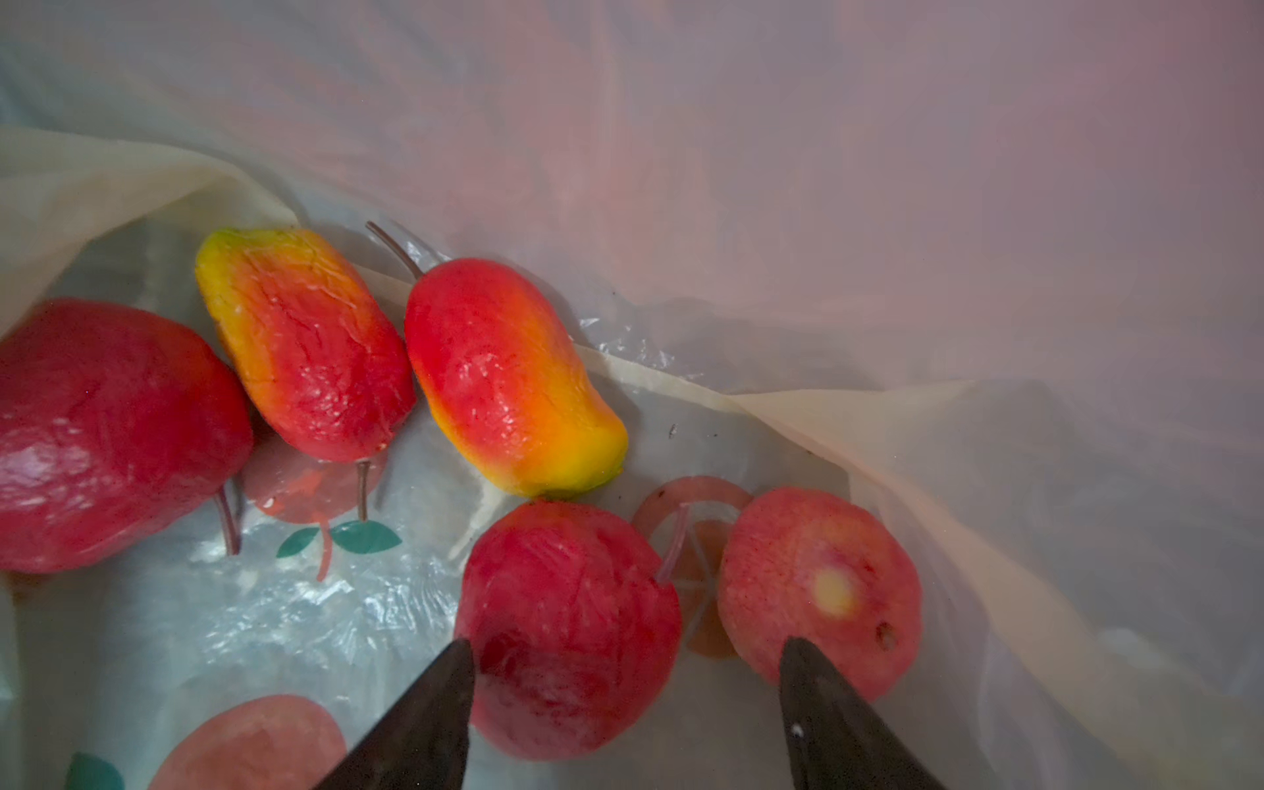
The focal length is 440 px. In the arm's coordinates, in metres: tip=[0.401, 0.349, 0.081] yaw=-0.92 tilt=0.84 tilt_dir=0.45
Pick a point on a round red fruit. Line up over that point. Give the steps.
Round red fruit: at (568, 616)
Going straight down, the gripper lands at: (619, 651)
Gap right in the image: about -0.012 m
Gap up in the image: about 0.007 m
Image right, in the arm's axes = (cos(yaw), sin(yaw)) = (cos(-0.92), sin(-0.92)) = (0.606, -0.796)
Image up, in the arm's axes = (-sin(yaw), cos(yaw)) = (0.796, 0.606)
Move = gap right * image right + gap up * image up = -0.012 * (0.606, -0.796) + 0.007 * (0.796, 0.606) = (-0.002, 0.014) m
Goal = tip + move = (0.401, 0.349) + (-0.002, 0.014) = (0.399, 0.363) m
Distance to move = sqrt((-0.002)^2 + 0.014^2) = 0.014 m
Lined up to begin with (within 0.02 m)? 0.014 < 0.02, so yes
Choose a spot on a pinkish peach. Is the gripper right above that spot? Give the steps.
Pinkish peach: at (820, 581)
Going straight down, the gripper lands at: (619, 651)
Gap right in the image: about 0.058 m
Gap up in the image: about 0.015 m
Image right, in the arm's axes = (cos(yaw), sin(yaw)) = (cos(-0.92), sin(-0.92)) = (0.606, -0.796)
Image up, in the arm's axes = (-sin(yaw), cos(yaw)) = (0.796, 0.606)
Move = gap right * image right + gap up * image up = 0.058 * (0.606, -0.796) + 0.015 * (0.796, 0.606) = (0.047, -0.037) m
Goal = tip + move = (0.401, 0.349) + (0.047, -0.037) = (0.448, 0.312) m
Distance to move = sqrt(0.047^2 + (-0.037)^2) = 0.060 m
Lined up (within 0.02 m)? 0.060 >= 0.02, so no
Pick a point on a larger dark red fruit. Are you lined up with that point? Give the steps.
Larger dark red fruit: at (117, 436)
Going straight down, the gripper lands at: (619, 651)
Gap right in the image: about -0.118 m
Gap up in the image: about 0.042 m
Image right, in the arm's axes = (cos(yaw), sin(yaw)) = (cos(-0.92), sin(-0.92)) = (0.606, -0.796)
Image up, in the arm's axes = (-sin(yaw), cos(yaw)) = (0.796, 0.606)
Move = gap right * image right + gap up * image up = -0.118 * (0.606, -0.796) + 0.042 * (0.796, 0.606) = (-0.038, 0.119) m
Goal = tip + move = (0.401, 0.349) + (-0.038, 0.119) = (0.363, 0.468) m
Distance to move = sqrt((-0.038)^2 + 0.119^2) = 0.125 m
Lined up (within 0.02 m)? 0.125 >= 0.02, so no
